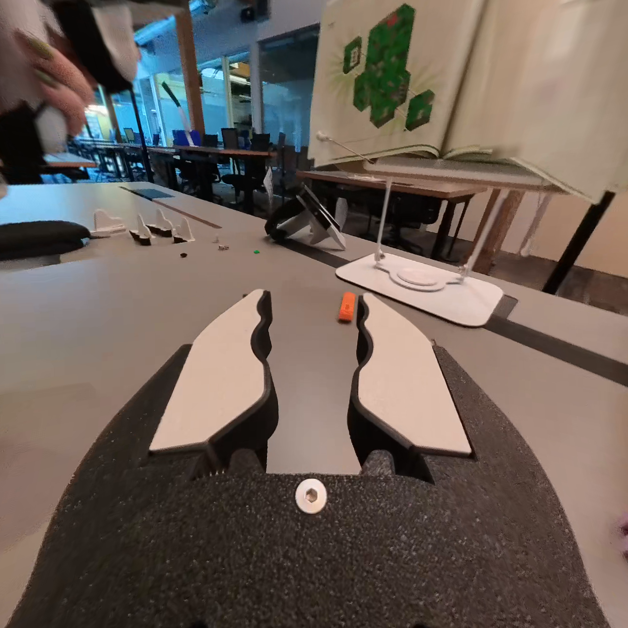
The distance from the camera to point (307, 13) is 3815mm.
The distance between the lens and point (134, 326) is 282mm.
Looking through the camera, point (532, 441) is about 193mm away.
The Euclidean distance from point (532, 441) to point (398, 268) measures 309mm.
Of point (595, 468) and point (398, 268), nearest the camera position is point (595, 468).
